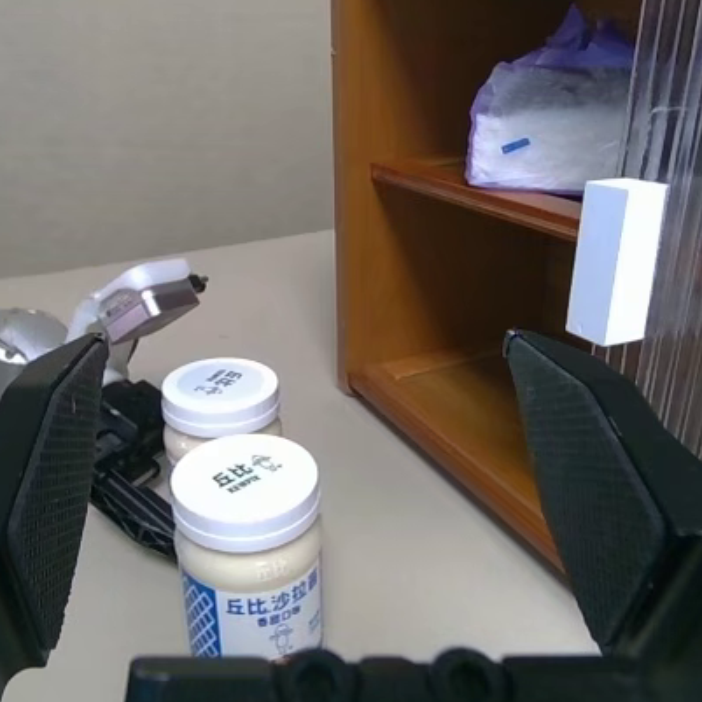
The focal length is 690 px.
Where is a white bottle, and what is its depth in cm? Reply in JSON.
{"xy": [244, 491], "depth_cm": 24.5}
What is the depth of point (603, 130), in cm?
29.8
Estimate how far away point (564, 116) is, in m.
0.305
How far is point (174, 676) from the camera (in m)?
0.060
